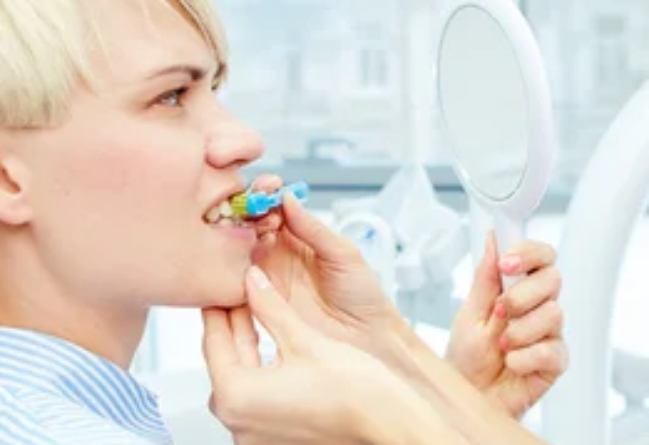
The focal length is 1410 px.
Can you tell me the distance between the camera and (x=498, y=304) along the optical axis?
1.25 meters

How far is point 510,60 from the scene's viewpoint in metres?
1.25

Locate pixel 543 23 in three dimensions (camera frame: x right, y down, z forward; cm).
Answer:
(66, -60, 421)

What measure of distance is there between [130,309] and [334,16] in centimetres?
314

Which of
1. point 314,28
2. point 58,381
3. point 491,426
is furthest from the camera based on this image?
point 314,28

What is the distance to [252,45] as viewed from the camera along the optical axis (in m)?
4.18

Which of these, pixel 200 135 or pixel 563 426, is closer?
pixel 200 135

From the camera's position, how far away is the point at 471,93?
1.32 meters

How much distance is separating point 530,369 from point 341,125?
293cm

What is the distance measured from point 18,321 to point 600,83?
341cm

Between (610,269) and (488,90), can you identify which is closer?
(488,90)

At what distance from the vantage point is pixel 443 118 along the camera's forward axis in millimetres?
1355

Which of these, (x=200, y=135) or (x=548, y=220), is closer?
(x=200, y=135)

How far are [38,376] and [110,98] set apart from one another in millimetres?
198

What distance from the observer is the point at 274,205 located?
1086 mm

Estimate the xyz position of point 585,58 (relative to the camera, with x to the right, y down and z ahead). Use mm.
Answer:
(791, -497, 4248)

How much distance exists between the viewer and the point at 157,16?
40.1 inches

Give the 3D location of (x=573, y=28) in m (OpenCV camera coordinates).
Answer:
(0.76, -0.59, 4.26)

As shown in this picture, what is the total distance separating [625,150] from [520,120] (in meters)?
0.31

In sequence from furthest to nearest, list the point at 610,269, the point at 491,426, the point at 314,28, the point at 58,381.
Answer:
the point at 314,28, the point at 610,269, the point at 491,426, the point at 58,381

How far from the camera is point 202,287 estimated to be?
104 centimetres

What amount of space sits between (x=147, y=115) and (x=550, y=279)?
0.42 metres

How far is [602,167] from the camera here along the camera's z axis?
5.02 ft
